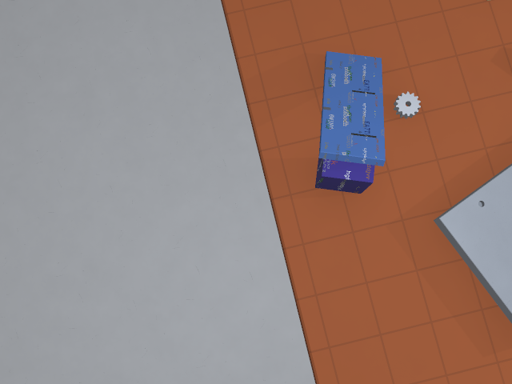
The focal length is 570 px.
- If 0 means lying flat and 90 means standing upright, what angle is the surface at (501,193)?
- 0 deg.
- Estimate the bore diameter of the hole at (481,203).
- 0.6 centimetres.
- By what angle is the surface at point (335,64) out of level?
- 30 deg.
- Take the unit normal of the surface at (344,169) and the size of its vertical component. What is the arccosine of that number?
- 0 deg.
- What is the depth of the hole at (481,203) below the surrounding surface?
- 0.6 centimetres.
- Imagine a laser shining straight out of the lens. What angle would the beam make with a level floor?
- 81 deg.
